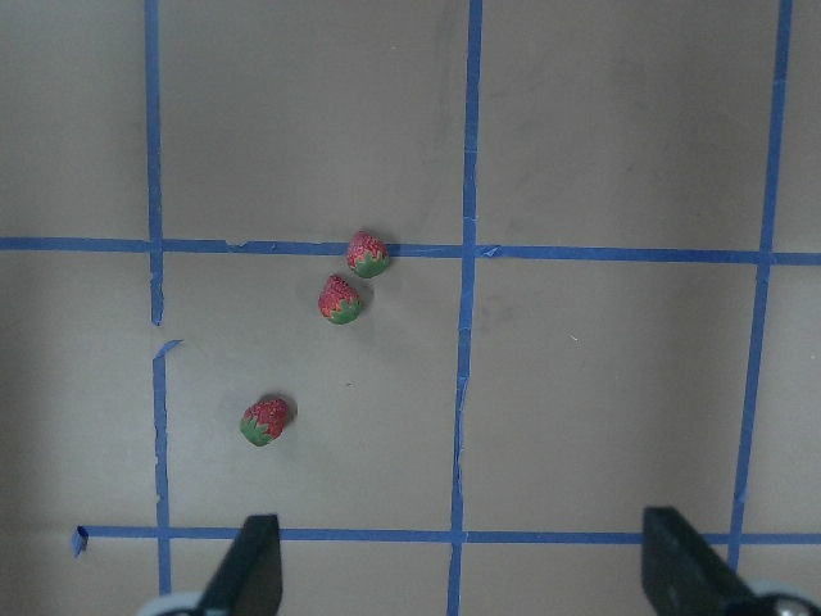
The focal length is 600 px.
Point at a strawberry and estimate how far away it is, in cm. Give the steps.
Pixel: (366, 249)
Edges: (349, 246), (385, 266)
Apparent size = √((385 − 349)² + (266 − 246)²) = 41 px
Real size ≈ 3.0 cm
Distance from the camera = focal length × real size / apparent size = 600 × 3.0 / 41 = 43.9 cm
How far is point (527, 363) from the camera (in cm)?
47.9
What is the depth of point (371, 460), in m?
0.488
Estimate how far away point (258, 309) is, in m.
0.470
